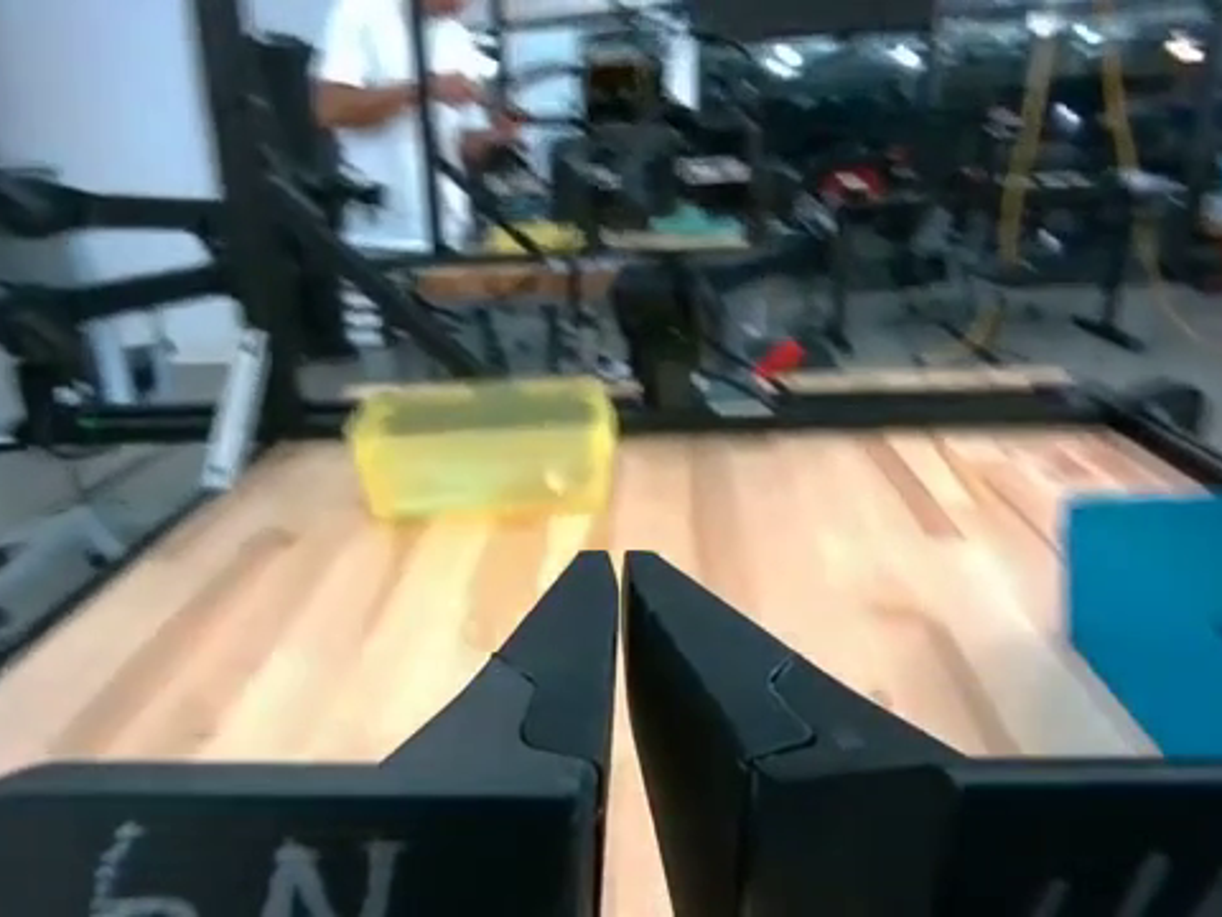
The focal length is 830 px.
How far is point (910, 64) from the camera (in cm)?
371.9
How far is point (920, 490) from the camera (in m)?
0.595
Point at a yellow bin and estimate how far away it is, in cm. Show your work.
Pixel: (469, 447)
Endpoints: (353, 453), (615, 444)
Span in the image = √((615 - 353)² + (453 - 444)²) = 262 px
Physical span ≈ 18.4 cm
Distance from the camera = focal length · physical span / span in the image = 830 · 18.4 / 262 = 58.3 cm
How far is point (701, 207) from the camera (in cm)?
60.7
